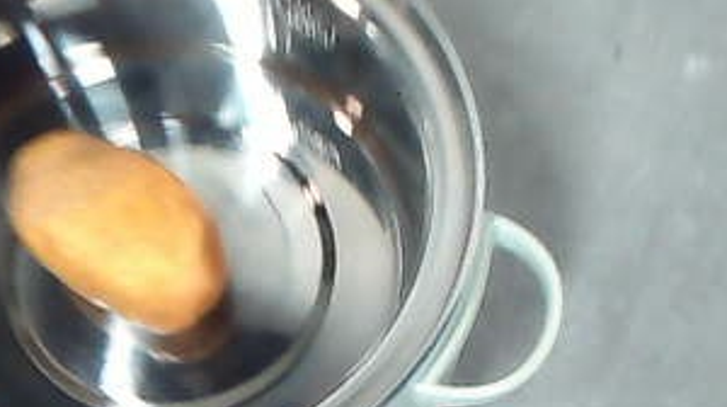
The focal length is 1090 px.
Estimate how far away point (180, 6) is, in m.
0.439
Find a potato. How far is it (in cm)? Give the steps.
Position in the image: (112, 228)
Opposite edges: (7, 172), (226, 282)
Size in the image = √((226 − 7)² + (282 − 172)²) = 245 px
Actual size ≈ 9.2 cm
Distance = focal length × actual size ÷ size in the image = 1090 × 9.2 ÷ 245 = 40.9 cm
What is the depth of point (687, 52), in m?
0.579
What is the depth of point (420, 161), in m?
0.404
